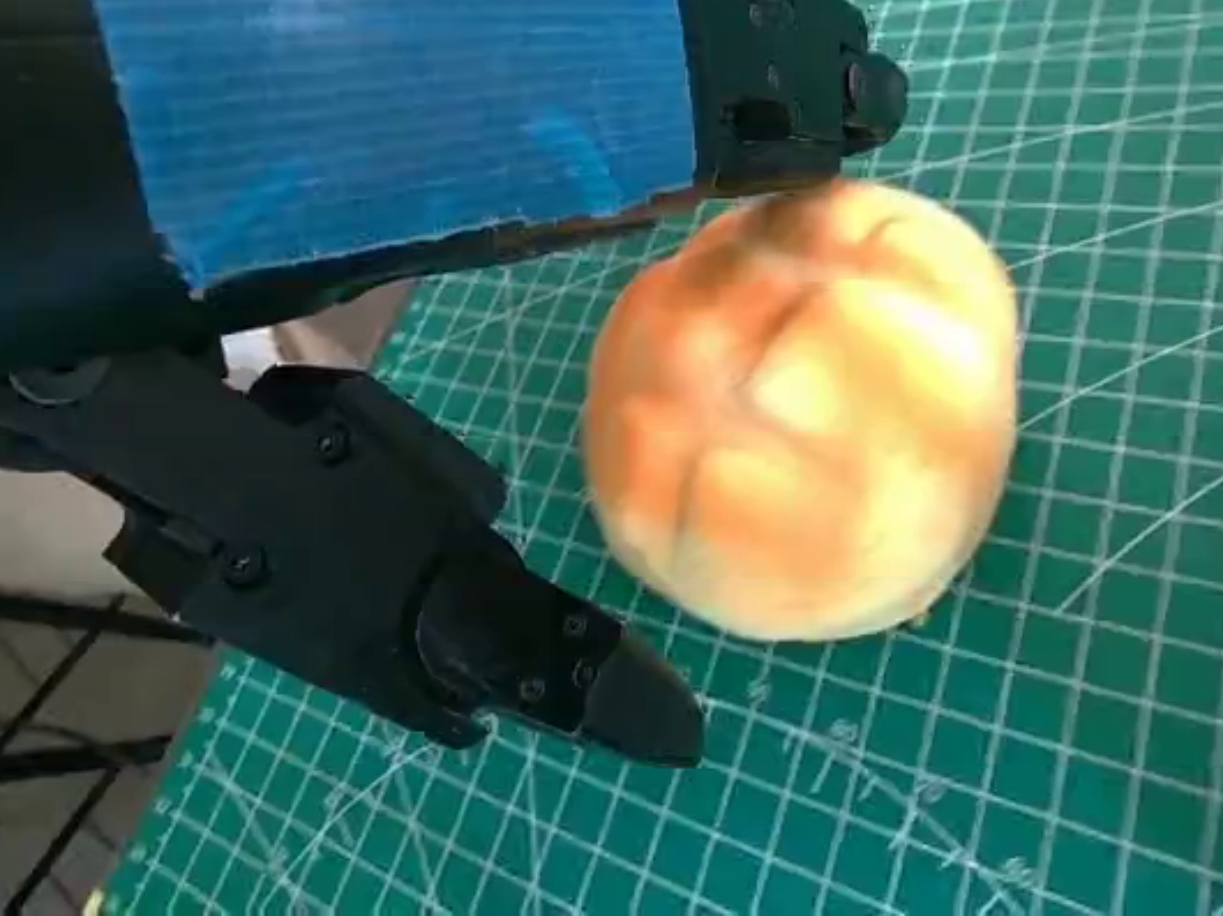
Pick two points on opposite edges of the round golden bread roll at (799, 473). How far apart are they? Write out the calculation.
True size: about 6.4 cm
Edge pixels: (799, 194), (799, 640)
Size in pixels = 640 - 194 = 446 px
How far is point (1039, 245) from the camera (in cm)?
17.7
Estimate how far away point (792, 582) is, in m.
0.122
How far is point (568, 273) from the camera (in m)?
0.226
